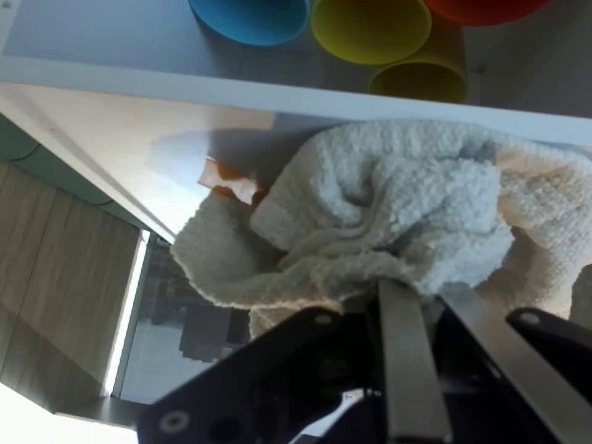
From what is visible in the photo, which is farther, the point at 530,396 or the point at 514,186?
the point at 514,186

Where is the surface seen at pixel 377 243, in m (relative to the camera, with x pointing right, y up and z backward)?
(0.023, -0.006, -0.124)

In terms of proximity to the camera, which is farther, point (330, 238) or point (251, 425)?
point (330, 238)

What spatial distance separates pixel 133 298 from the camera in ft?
11.638

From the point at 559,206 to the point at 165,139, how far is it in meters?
0.126

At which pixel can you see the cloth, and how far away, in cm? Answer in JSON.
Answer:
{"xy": [398, 209], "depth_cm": 12.0}

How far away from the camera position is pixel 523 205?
13.0cm

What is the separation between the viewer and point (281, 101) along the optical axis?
0.128 m

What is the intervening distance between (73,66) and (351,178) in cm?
8.7

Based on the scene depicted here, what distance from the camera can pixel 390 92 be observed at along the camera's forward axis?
13.57 inches

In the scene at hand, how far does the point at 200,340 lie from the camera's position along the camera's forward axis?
334.7cm

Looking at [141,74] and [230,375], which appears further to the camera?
[141,74]

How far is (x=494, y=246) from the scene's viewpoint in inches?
4.91

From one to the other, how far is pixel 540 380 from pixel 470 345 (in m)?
0.020

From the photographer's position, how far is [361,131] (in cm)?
12.5

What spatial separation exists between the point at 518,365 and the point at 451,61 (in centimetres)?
25.7

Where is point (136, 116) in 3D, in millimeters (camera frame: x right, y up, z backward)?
(-49, 33, -143)

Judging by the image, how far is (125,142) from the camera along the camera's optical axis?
16.2 cm
